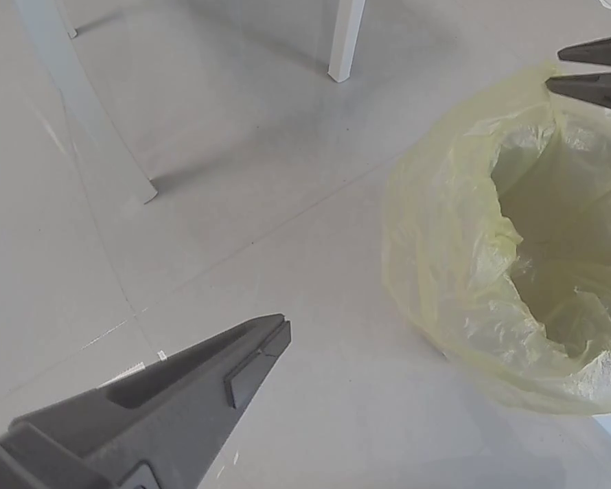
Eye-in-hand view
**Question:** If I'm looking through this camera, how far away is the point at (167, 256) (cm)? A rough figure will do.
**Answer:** 46 cm

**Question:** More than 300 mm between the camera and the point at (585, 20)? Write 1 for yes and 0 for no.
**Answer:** 1

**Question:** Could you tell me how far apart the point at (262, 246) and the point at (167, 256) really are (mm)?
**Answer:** 117 mm

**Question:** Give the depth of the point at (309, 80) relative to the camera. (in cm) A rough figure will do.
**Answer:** 55 cm

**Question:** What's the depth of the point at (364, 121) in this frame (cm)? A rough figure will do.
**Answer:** 52 cm

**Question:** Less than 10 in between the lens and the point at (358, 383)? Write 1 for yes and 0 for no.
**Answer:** 0

